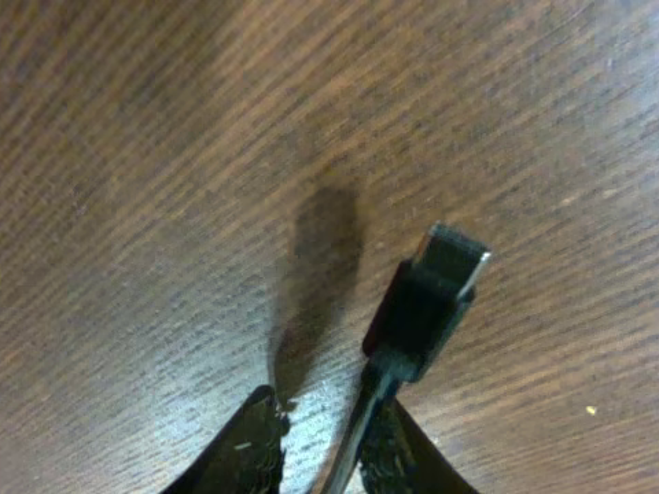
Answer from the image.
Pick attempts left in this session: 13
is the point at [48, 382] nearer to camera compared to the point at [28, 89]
no
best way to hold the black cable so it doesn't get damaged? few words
Grip the plug body, don't bend the cord
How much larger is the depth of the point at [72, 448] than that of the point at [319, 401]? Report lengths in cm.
2.3cm farther.
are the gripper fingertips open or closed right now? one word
Open
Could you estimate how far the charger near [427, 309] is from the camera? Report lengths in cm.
About 7.6cm.
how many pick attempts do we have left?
There are 13 pick attempts left in this session.
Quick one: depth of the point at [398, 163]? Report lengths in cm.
Roughly 7.5cm.
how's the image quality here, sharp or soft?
It's soft and a bit blurry, with some glare on the wood surface.
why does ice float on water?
Ice is less dense than liquid water because water expands as it freezes.
